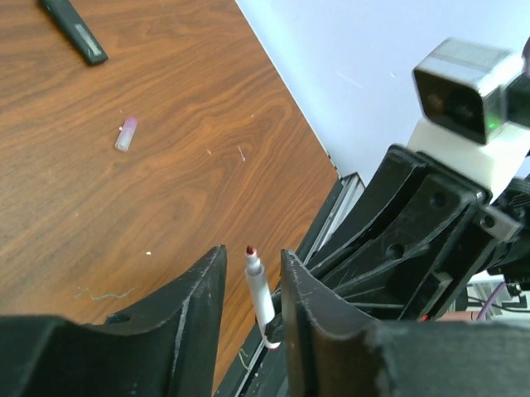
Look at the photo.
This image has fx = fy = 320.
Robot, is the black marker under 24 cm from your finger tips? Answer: nope
